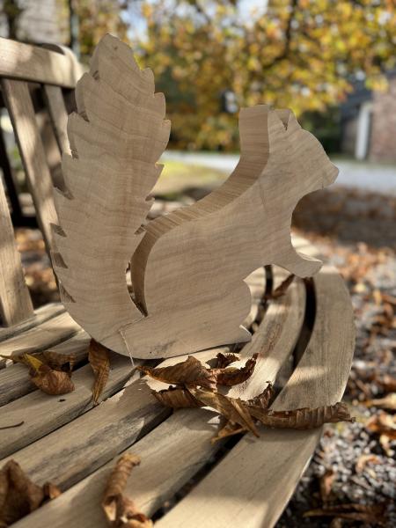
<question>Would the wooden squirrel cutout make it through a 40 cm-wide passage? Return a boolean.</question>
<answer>true</answer>
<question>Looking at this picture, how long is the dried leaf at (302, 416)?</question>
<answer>9.6 cm</answer>
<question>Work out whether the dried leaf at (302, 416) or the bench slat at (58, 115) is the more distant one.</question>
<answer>the bench slat</answer>
